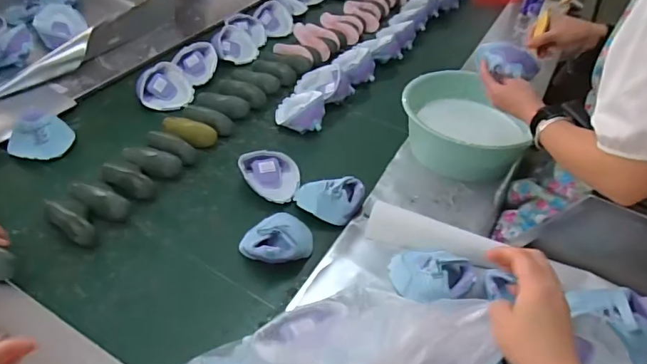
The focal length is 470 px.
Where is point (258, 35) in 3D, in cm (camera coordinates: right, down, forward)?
(-21.3, -47.0, 150.4)

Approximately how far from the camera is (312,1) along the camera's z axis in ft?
5.789

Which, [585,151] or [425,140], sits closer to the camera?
[585,151]

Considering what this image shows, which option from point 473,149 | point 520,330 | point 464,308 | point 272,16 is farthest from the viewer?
point 272,16

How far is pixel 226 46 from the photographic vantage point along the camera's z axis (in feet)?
4.566

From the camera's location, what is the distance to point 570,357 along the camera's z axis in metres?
0.392

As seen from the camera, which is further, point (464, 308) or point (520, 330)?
point (464, 308)

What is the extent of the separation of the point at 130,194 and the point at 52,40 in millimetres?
616

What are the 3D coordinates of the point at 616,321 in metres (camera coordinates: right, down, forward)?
(0.418, 0.201, 0.688)

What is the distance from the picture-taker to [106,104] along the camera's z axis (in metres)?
1.191

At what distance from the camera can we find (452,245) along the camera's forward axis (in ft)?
2.836

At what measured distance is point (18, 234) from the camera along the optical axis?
851 mm

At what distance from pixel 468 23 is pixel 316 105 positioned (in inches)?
42.18

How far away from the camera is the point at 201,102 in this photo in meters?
1.201

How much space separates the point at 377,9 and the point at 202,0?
0.669m

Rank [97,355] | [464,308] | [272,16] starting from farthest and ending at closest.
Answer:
[272,16]
[97,355]
[464,308]

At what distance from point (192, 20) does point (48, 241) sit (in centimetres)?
103.2

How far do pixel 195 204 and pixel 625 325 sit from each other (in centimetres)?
75.9

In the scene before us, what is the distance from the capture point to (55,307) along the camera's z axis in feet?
2.453

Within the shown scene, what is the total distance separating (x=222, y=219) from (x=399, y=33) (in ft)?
2.913

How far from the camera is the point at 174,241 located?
88.4 cm

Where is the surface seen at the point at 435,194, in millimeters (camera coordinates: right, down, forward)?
(236, 28, 1008)

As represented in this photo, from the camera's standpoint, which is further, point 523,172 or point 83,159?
point 523,172
